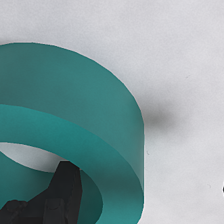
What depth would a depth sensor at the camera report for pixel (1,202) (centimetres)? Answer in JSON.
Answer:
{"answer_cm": 18.2}
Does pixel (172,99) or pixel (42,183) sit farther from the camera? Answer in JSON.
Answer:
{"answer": "pixel (42,183)"}
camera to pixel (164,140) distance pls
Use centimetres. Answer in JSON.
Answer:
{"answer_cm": 18.2}
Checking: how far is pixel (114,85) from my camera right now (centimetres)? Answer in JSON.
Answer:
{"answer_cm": 15.0}
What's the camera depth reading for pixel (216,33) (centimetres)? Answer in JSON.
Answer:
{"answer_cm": 13.7}
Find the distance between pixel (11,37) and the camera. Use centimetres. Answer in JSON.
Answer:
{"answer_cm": 14.9}
